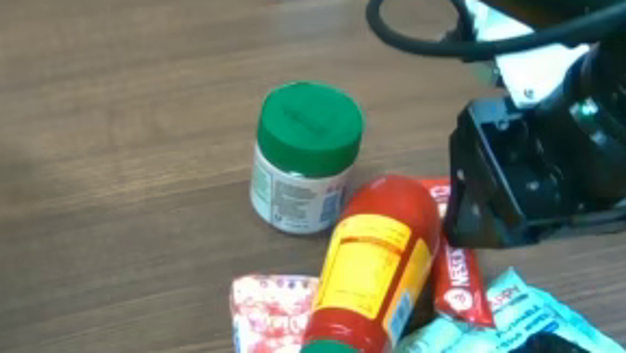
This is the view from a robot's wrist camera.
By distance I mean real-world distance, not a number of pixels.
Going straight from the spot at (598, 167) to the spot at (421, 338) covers 6 in.
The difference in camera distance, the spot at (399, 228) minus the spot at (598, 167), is 4 in.
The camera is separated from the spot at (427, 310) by 17 in.
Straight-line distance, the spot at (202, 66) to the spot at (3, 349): 12 in.
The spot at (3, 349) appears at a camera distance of 16 in.
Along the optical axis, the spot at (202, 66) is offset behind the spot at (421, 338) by 8 in.
